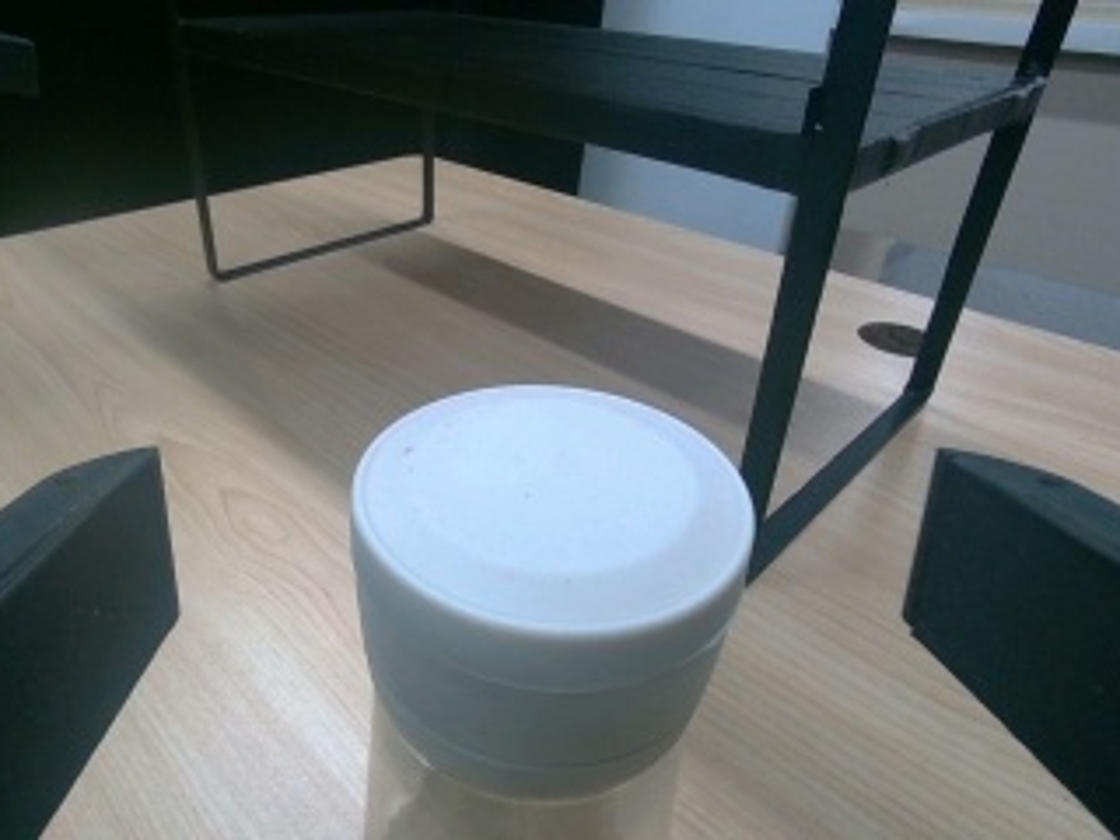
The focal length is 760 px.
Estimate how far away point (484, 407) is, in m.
0.136
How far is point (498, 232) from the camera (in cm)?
68.7
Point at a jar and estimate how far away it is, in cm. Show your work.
Position in the image: (547, 509)
Endpoints: (362, 612), (736, 612)
Apparent span = 736 − 362 = 374 px
True span ≈ 5.5 cm
Distance = focal length × true span / apparent span = 760 × 5.5 / 374 = 11.2 cm
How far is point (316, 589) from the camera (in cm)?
30.6
